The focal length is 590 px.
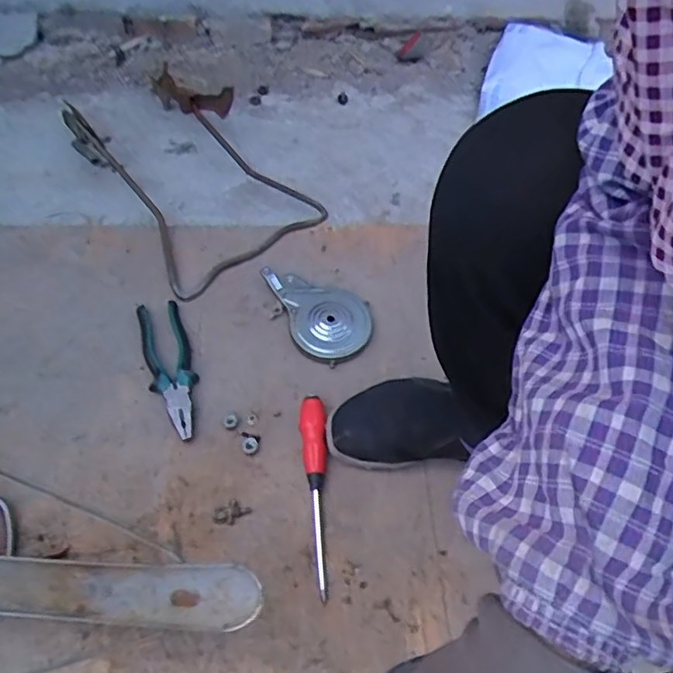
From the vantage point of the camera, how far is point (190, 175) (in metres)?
0.976

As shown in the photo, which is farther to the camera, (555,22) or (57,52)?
(555,22)

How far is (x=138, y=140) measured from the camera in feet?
3.284

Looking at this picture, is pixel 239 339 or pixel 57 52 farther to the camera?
pixel 57 52

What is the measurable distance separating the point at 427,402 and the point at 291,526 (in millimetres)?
208

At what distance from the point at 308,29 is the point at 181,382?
32.54 inches

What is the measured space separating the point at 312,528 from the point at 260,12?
1002 mm

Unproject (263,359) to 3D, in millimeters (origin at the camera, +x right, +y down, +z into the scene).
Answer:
(-95, 30, 768)

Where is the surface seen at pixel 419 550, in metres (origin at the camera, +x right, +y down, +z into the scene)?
(0.092, 0.236, 0.654)

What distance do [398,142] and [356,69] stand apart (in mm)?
221

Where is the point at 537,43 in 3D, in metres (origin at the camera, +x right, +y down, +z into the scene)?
(0.382, -0.556, 1.122)

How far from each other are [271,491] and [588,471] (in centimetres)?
48.9

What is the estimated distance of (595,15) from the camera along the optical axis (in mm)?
1195

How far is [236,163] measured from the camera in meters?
0.995

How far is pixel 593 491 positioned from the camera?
9.04 inches

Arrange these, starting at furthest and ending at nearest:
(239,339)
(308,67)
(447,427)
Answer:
(308,67), (239,339), (447,427)

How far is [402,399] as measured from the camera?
27.39 inches

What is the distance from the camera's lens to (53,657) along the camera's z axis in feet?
1.890

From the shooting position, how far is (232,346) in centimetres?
77.2

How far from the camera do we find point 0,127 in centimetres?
97.1

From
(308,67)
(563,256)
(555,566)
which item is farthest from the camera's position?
(308,67)

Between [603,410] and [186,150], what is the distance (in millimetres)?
919

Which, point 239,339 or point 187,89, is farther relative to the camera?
point 187,89
